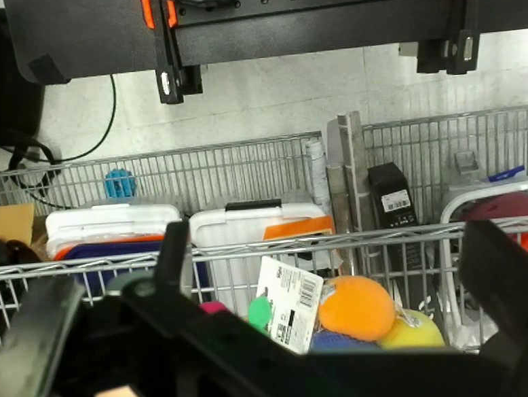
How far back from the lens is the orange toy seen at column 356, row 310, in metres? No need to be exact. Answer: 0.53 metres
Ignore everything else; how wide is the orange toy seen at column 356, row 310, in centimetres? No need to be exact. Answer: 8 centimetres
